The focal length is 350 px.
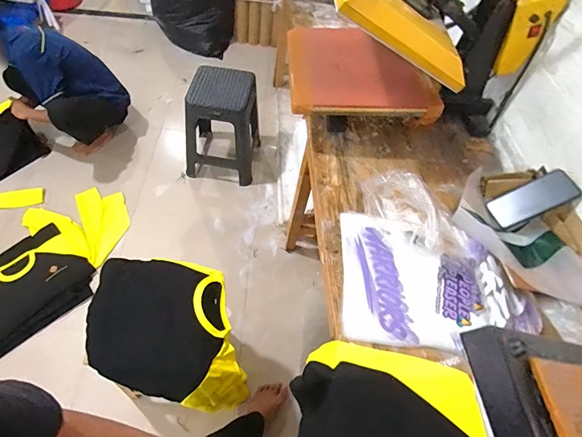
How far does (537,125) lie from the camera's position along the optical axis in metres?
0.944

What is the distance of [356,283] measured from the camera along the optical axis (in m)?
0.793

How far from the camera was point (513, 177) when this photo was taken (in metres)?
0.916

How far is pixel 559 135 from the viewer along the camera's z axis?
0.894 metres

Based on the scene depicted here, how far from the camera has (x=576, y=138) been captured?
85.6cm

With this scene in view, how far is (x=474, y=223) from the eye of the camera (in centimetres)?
78.0

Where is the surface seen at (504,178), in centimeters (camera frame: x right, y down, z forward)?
(52.1, -9.9, 92.2)

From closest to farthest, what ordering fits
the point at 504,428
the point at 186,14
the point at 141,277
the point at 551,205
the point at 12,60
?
the point at 504,428, the point at 551,205, the point at 141,277, the point at 12,60, the point at 186,14

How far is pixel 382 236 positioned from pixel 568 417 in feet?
1.737

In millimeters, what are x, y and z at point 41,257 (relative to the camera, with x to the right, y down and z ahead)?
(-1107, 175, 1453)

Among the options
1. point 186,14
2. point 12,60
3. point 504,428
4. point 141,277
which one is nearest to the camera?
point 504,428

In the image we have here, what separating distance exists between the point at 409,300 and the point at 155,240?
1.270 m

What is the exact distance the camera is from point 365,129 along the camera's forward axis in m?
1.059

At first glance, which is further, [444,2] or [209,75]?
[209,75]

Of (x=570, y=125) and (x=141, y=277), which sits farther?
(x=141, y=277)

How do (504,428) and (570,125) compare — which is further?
(570,125)

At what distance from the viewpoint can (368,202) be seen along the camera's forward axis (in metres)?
0.901

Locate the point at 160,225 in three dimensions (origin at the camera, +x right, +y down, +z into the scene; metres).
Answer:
(-0.653, 0.035, 1.688)

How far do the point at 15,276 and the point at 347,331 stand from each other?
4.772ft

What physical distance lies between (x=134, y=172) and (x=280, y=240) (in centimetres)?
83.3

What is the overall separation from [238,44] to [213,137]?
0.793 meters

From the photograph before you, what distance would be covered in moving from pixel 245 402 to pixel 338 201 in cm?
83.2

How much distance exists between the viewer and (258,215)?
1.698 meters
